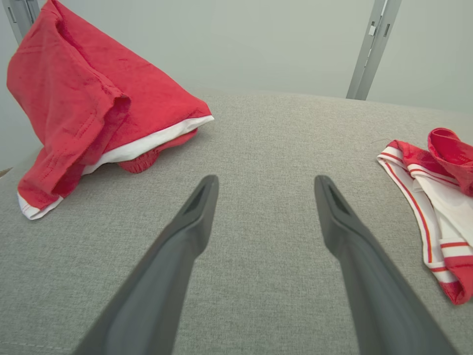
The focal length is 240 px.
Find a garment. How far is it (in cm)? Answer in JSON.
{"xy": [111, 111], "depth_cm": 21.5}
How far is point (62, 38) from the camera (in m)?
0.21
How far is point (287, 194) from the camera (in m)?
0.26
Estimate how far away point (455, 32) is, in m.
0.70
